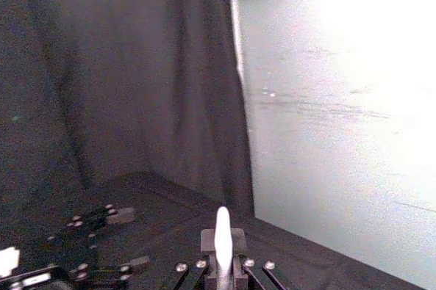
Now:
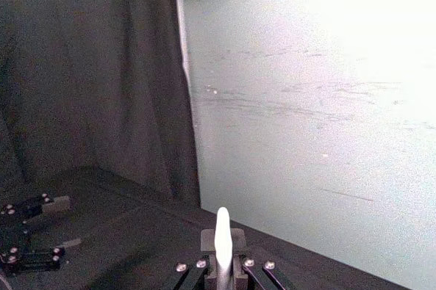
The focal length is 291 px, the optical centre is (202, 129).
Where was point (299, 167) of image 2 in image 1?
[370, 176]
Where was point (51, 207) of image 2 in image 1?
[115, 219]
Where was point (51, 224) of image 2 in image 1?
[110, 229]
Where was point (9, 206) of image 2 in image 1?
[76, 217]
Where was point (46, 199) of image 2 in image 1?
[111, 210]
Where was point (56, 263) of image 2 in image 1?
[125, 281]
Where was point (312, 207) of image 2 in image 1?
[385, 222]
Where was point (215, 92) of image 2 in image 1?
[272, 94]
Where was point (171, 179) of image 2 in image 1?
[224, 185]
